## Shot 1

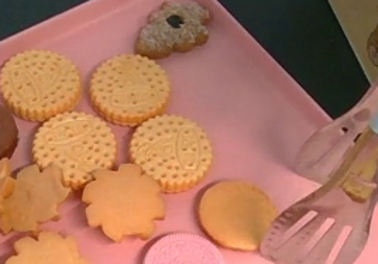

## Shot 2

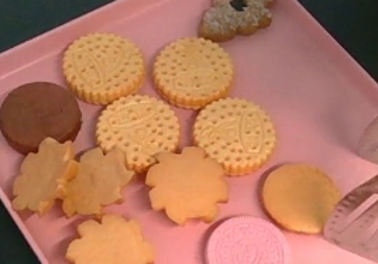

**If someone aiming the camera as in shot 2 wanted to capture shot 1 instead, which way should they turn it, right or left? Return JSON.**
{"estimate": "right"}

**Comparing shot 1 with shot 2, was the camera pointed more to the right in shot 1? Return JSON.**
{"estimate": "yes"}

